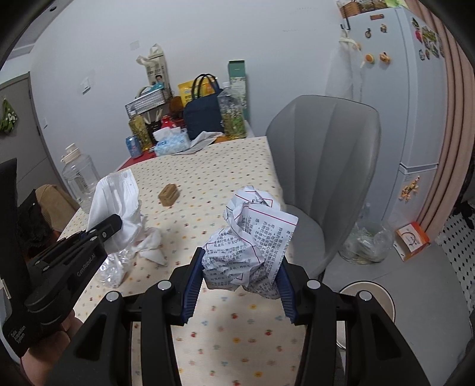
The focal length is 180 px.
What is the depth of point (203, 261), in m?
0.10
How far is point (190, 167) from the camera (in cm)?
55.0
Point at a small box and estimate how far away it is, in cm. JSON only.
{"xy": [236, 67], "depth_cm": 78.1}
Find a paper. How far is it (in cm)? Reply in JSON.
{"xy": [245, 254], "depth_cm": 9.9}
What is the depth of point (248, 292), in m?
0.22
